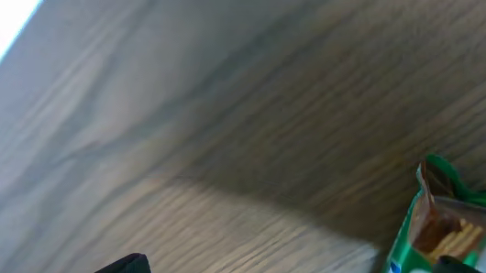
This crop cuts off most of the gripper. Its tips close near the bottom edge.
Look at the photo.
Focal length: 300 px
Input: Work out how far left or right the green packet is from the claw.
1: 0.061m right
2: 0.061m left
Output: 1
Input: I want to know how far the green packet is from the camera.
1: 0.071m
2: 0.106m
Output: 2
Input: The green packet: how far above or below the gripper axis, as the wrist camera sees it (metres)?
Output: 0.009m up
